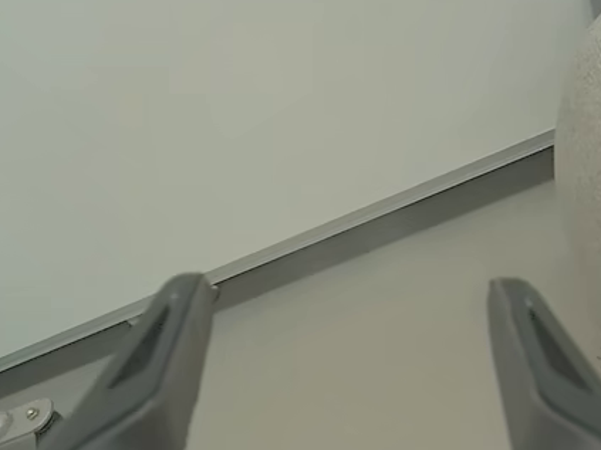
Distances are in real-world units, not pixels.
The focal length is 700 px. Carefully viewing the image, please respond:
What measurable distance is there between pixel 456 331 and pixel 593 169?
360 mm

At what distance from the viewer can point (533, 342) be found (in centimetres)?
9.0

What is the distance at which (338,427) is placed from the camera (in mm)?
682

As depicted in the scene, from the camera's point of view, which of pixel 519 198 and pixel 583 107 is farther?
pixel 519 198

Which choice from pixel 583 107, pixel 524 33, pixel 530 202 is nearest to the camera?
pixel 583 107

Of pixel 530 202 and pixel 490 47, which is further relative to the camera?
pixel 530 202

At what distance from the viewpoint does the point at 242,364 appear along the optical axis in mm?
814

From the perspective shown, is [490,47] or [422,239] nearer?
[490,47]

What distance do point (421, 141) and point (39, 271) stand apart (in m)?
0.465

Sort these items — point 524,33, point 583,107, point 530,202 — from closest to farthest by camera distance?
point 583,107 < point 524,33 < point 530,202

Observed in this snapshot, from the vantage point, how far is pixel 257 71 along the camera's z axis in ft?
2.249

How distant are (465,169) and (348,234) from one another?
19.0 centimetres

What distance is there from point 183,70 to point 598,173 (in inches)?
17.15

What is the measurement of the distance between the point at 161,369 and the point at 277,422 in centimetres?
66.1

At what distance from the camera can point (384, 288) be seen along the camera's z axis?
2.596 ft

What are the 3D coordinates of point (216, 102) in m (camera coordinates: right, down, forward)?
(-0.083, -0.121, 0.703)

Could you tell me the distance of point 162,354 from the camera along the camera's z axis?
92 millimetres

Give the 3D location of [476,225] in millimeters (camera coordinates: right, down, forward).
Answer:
(203, 1, 797)

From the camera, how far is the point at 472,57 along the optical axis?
684 mm

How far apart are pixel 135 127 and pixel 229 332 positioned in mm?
283

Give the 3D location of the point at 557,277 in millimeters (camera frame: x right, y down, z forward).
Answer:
(257, 53, 687)

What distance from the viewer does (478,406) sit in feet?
2.052

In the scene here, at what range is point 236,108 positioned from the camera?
70.8 cm
